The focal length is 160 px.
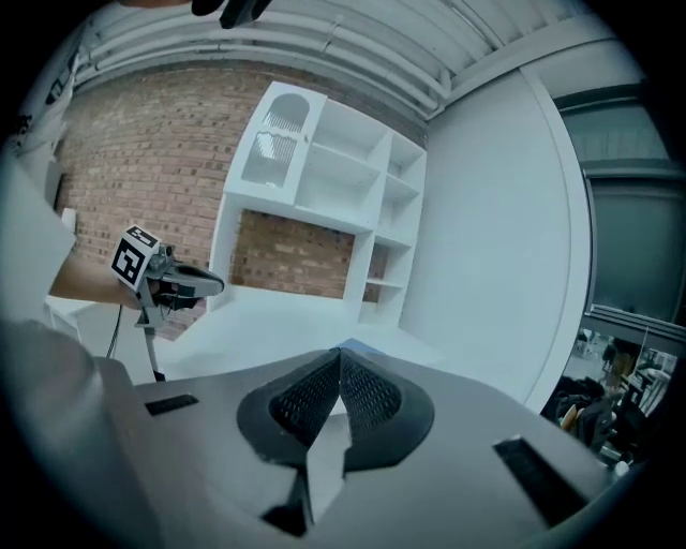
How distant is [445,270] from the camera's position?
98.8 cm

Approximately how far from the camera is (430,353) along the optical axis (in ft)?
2.173

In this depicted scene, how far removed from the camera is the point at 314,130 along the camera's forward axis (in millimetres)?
620

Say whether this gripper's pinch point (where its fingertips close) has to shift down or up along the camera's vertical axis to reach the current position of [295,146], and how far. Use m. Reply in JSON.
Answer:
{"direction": "up", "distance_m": 0.619}

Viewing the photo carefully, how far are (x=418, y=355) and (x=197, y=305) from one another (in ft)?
4.137

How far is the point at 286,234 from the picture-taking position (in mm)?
952

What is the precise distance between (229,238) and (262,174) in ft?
1.206

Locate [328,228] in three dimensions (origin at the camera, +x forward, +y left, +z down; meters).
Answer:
(1.037, 0.087, -0.279)

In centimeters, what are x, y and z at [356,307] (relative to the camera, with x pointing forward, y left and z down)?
(84.9, -7.6, 18.7)

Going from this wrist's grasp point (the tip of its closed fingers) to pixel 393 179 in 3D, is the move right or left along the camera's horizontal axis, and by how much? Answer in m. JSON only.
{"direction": "right", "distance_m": 0.296}

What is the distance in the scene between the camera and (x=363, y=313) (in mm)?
1072

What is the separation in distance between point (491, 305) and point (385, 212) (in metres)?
0.860

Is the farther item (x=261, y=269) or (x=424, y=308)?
(x=424, y=308)

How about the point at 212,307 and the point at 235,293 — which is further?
the point at 235,293

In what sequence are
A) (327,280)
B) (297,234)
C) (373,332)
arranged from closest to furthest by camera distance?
(373,332) < (297,234) < (327,280)

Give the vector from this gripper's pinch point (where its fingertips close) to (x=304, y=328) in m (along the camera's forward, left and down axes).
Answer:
(0.589, 0.158, 0.201)

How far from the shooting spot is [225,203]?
57.2 centimetres

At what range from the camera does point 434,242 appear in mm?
1101

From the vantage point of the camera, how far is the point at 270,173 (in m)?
0.652

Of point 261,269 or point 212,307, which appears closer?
point 212,307

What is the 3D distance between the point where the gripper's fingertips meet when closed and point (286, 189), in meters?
0.693

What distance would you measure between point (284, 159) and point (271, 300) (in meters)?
0.749

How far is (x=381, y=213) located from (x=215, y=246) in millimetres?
968

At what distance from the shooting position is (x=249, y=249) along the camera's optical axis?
88.9cm

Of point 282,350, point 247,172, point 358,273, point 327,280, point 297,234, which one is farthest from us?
point 327,280

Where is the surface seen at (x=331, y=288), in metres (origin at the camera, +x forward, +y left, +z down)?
(1.100, 0.070, 0.117)

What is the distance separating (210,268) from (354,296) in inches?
28.05
